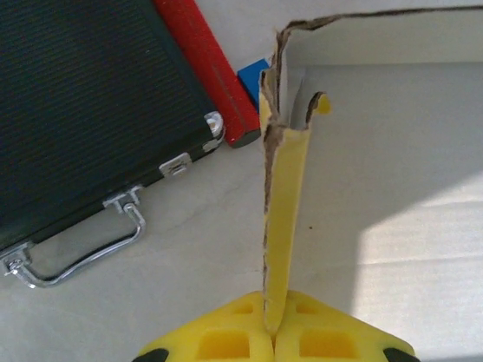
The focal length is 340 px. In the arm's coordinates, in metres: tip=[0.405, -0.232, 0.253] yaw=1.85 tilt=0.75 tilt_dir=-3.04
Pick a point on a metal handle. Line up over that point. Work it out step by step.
Metal handle: pixel (16, 260)
Going straight down, the gripper lands at: (233, 291)
Offset right in the picture ≈ -0.172 m
Offset up in the picture ≈ 0.023 m
Picture right, in the arm's axes = (cos(yaw), sin(yaw)) = (cos(1.85), sin(1.85)) = (-0.276, 0.961)
Picture up, in the arm's axes = (-sin(yaw), cos(yaw)) = (-0.961, -0.276)
Move = offset right · picture right + offset up · picture up = -0.172 · (-0.276, 0.961) + 0.023 · (-0.961, -0.276) = (0.025, -0.172) m
New position = tip + move = (0.405, -0.232) + (0.025, -0.172) = (0.430, -0.404) m
Distance to move = √(0.025² + (-0.172)²) = 0.174 m
Lined up to begin with (within 0.02 m)? 0.174 ≥ 0.02, so no
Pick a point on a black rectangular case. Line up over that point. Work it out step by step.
Black rectangular case: pixel (107, 112)
Going straight down, the gripper lands at: (233, 291)
Offset right in the picture ≈ -0.107 m
Offset up in the picture ≈ 0.136 m
Picture right, in the arm's axes = (cos(yaw), sin(yaw)) = (cos(1.85), sin(1.85)) = (-0.276, 0.961)
Picture up, in the arm's axes = (-sin(yaw), cos(yaw)) = (-0.961, -0.276)
Move = offset right · picture right + offset up · picture up = -0.107 · (-0.276, 0.961) + 0.136 · (-0.961, -0.276) = (-0.101, -0.140) m
New position = tip + move = (0.405, -0.232) + (-0.101, -0.140) = (0.304, -0.372) m
Distance to move = √((-0.101)² + (-0.140)²) = 0.173 m
Lined up to begin with (within 0.02 m)? 0.173 ≥ 0.02, so no
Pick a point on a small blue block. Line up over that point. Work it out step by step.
Small blue block: pixel (249, 75)
Going straight down, the gripper lands at: (233, 291)
Offset right in the picture ≈ 0.008 m
Offset up in the picture ≈ 0.198 m
Picture right, in the arm's axes = (cos(yaw), sin(yaw)) = (cos(1.85), sin(1.85)) = (-0.276, 0.961)
Picture up, in the arm's axes = (-sin(yaw), cos(yaw)) = (-0.961, -0.276)
Move = offset right · picture right + offset up · picture up = 0.008 · (-0.276, 0.961) + 0.198 · (-0.961, -0.276) = (-0.192, -0.047) m
New position = tip + move = (0.405, -0.232) + (-0.192, -0.047) = (0.213, -0.279) m
Distance to move = √((-0.192)² + (-0.047)²) = 0.198 m
Lined up to begin with (within 0.02 m)? 0.198 ≥ 0.02, so no
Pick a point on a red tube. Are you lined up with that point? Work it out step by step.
Red tube: pixel (178, 9)
Going straight down, the gripper lands at: (233, 291)
Offset right in the picture ≈ -0.062 m
Offset up in the picture ≈ 0.258 m
Picture right, in the arm's axes = (cos(yaw), sin(yaw)) = (cos(1.85), sin(1.85)) = (-0.276, 0.961)
Picture up, in the arm's axes = (-sin(yaw), cos(yaw)) = (-0.961, -0.276)
Move = offset right · picture right + offset up · picture up = -0.062 · (-0.276, 0.961) + 0.258 · (-0.961, -0.276) = (-0.231, -0.131) m
New position = tip + move = (0.405, -0.232) + (-0.231, -0.131) = (0.174, -0.363) m
Distance to move = √((-0.231)² + (-0.131)²) = 0.266 m
Lined up (within 0.02 m)? 0.266 ≥ 0.02, so no
